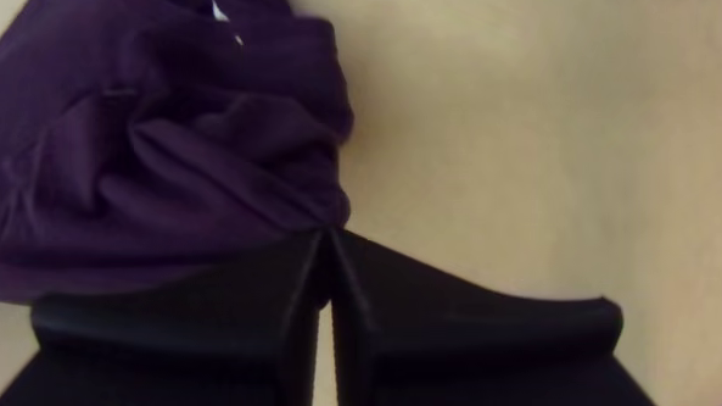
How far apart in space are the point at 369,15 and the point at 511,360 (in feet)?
0.727

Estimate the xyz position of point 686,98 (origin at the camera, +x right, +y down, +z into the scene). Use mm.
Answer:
(212, -55, 204)

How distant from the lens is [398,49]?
0.737 feet

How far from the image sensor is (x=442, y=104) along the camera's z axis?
0.223m

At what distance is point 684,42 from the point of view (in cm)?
20.2

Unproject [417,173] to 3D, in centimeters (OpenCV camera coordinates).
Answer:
(3.0, -1.5, 22.5)

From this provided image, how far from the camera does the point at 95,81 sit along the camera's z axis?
0.210 metres

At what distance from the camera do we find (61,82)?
8.35 inches

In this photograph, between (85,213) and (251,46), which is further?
(85,213)

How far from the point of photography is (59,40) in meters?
0.209

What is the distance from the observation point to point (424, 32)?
0.223 metres

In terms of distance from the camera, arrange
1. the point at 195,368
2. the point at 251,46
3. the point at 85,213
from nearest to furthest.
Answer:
the point at 195,368 < the point at 251,46 < the point at 85,213

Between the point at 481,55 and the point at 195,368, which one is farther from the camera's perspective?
the point at 481,55

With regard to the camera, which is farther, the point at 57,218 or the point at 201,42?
the point at 57,218

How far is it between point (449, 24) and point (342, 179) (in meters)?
0.108

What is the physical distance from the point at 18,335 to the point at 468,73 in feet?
1.340

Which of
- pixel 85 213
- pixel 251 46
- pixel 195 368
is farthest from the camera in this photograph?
pixel 85 213

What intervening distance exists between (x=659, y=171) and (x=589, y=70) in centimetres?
7.7

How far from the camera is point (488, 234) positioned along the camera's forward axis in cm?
22.2

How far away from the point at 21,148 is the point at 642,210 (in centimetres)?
40.9

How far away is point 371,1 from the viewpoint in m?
0.226

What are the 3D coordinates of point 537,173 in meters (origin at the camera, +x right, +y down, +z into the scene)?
(0.098, -0.013, 0.218)

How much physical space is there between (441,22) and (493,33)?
0.103 feet
